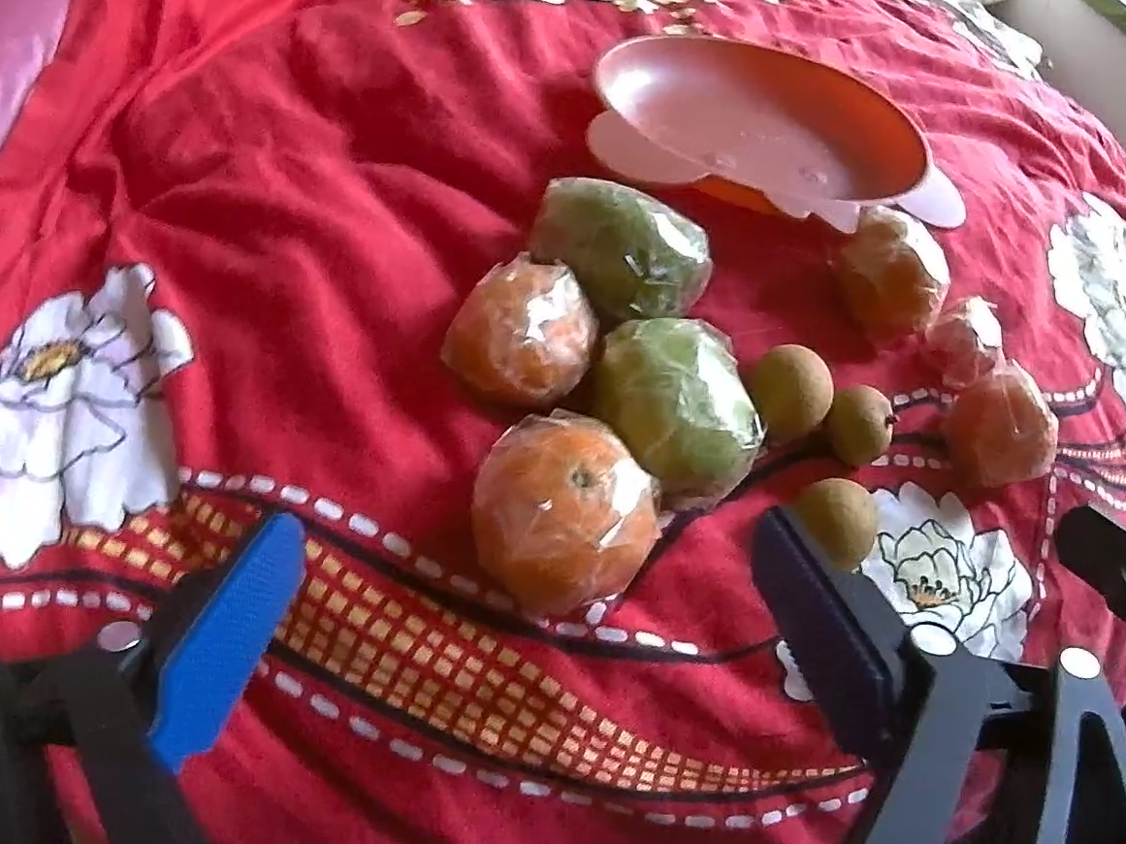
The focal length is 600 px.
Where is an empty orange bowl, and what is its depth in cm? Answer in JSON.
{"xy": [756, 124], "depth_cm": 25.5}
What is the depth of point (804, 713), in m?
0.11
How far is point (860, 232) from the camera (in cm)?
17.9
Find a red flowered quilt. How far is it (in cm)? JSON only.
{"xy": [292, 146], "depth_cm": 22.7}
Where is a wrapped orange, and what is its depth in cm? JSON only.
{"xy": [565, 513], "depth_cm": 11.3}
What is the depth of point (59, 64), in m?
0.20
